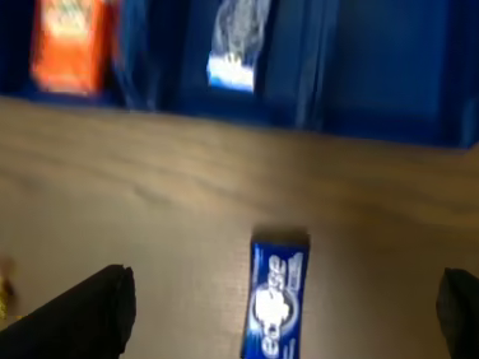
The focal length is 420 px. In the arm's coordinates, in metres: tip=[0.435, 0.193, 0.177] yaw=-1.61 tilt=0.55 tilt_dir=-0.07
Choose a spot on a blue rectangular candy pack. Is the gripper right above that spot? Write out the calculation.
Blue rectangular candy pack: pixel (271, 341)
Where the gripper would land: (288, 201)
Error right in the picture ~ -0.008 m
Error up in the picture ~ -0.084 m
Picture right, in the arm's axes = (cos(yaw), sin(yaw)) = (cos(-1.61), sin(-1.61)) = (-0.039, -0.999)
Picture up, in the arm's axes = (-sin(yaw), cos(yaw)) = (0.999, -0.039)
Move = error right * picture right + error up * picture up = -0.008 * (-0.039, -0.999) + (-0.084) * (0.999, -0.039) = (-0.084, 0.011) m
New position = tip + move = (0.435, 0.193) + (-0.084, 0.011) = (0.351, 0.204) m
Length of the move = sqrt((-0.084)**2 + 0.011**2) = 0.085 m
Lined up (within 0.02 m)? 0.085 >= 0.02, so no
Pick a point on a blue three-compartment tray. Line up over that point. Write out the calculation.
Blue three-compartment tray: pixel (387, 43)
Where the gripper would land: (288, 201)
Error right in the picture ~ 0.068 m
Error up in the picture ~ 0.112 m
Picture right, in the arm's axes = (cos(yaw), sin(yaw)) = (cos(-1.61), sin(-1.61)) = (-0.039, -0.999)
Picture up, in the arm's axes = (-sin(yaw), cos(yaw)) = (0.999, -0.039)
Move = error right * picture right + error up * picture up = 0.068 * (-0.039, -0.999) + 0.112 * (0.999, -0.039) = (0.109, -0.072) m
New position = tip + move = (0.435, 0.193) + (0.109, -0.072) = (0.544, 0.121) m
Length of the move = sqrt(0.109**2 + (-0.072)**2) = 0.131 m
Lined up before the move (within 0.02 m)? 0.131 >= 0.02, so no
